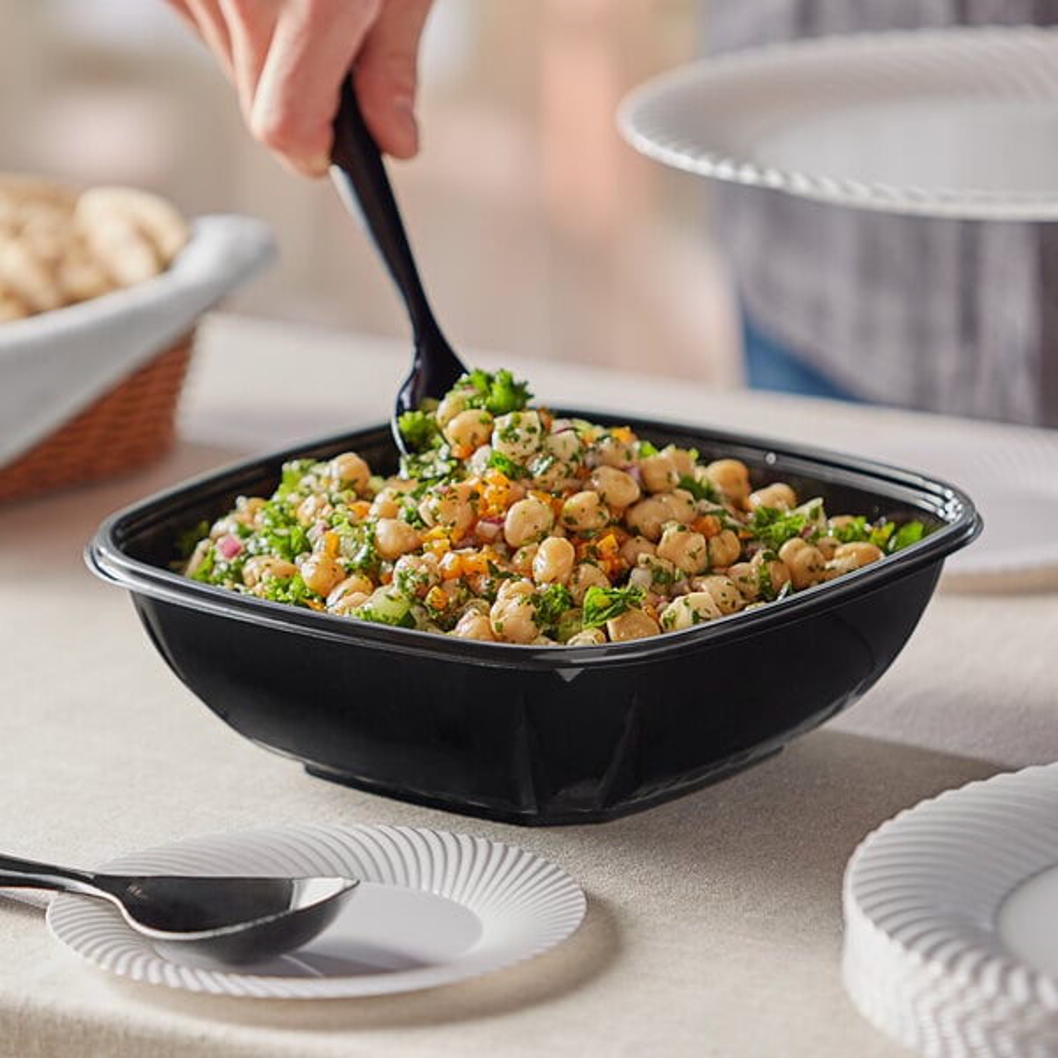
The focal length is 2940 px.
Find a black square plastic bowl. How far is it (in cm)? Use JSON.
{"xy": [538, 695], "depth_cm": 78.9}
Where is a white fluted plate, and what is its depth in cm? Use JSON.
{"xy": [371, 937], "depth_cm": 75.7}
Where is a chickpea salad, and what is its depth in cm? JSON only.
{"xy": [529, 529], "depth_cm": 84.1}
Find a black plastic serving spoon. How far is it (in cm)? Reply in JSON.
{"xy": [392, 249], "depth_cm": 98.6}
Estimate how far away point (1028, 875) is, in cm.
75.8
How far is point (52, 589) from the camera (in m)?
1.062
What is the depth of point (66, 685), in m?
0.966
